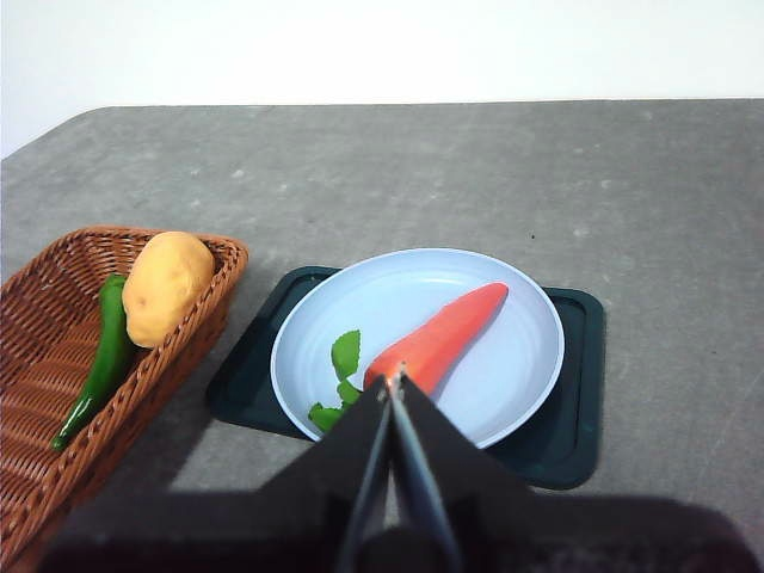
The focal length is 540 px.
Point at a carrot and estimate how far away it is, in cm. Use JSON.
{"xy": [427, 351], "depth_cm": 34.7}
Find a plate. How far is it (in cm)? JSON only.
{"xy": [388, 293], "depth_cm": 43.1}
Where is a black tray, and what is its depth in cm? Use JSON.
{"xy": [550, 450], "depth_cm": 32.0}
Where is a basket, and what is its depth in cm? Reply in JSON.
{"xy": [49, 303], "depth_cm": 45.4}
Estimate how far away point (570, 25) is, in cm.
63.5
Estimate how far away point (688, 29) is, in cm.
59.9
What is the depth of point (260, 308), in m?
0.45
